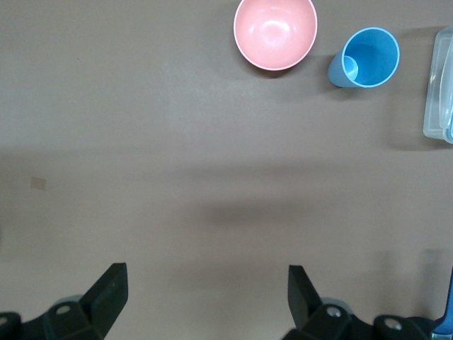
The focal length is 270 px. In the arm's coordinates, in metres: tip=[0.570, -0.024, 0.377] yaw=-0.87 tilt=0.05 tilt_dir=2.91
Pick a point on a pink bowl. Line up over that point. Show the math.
Pink bowl: pixel (274, 30)
Going straight down, the gripper lands at: (228, 173)
Offset right in the image ≈ 0.085 m
Offset up in the image ≈ 0.257 m
Image right, in the arm's axes = (cos(yaw), sin(yaw)) = (cos(-0.87), sin(-0.87)) = (0.645, -0.764)
Image up, in the arm's axes = (-sin(yaw), cos(yaw)) = (0.764, 0.645)
Move = offset right × image right + offset up × image up = 0.085 × (0.645, -0.764) + 0.257 × (0.764, 0.645) = (0.251, 0.101) m
Goal = tip + move = (0.570, -0.024) + (0.251, 0.101) = (0.821, 0.077) m
Distance to move = √(0.251² + 0.101²) = 0.271 m
Lined up to begin with (within 0.02 m)? 0.271 ≥ 0.02, so no
